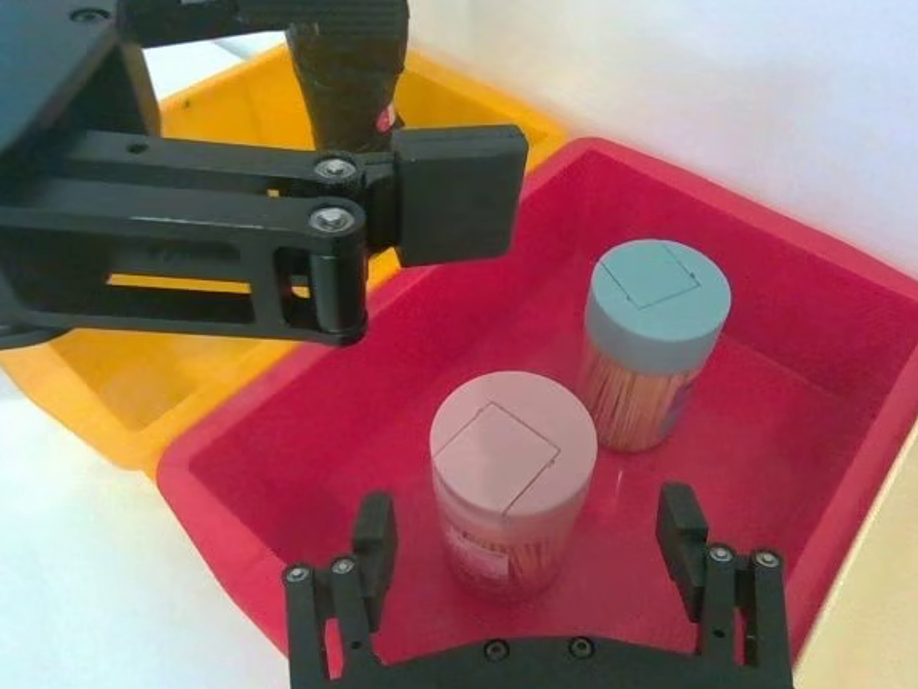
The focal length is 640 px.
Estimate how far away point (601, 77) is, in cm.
29.8
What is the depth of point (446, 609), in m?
0.238
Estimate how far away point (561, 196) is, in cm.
29.9
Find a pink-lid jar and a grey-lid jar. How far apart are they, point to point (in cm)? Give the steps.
Pink-lid jar: at (515, 463), depth ≈ 18.2 cm
Grey-lid jar: at (656, 306), depth ≈ 21.9 cm
Gap in the image plane ≈ 7.0 cm
Depth gap = 21.9 − 18.2 = 3.7 cm
Distance = √(gap in the image plane² + depth gap²) = √(7.0² + 3.7²) = 7.9 cm
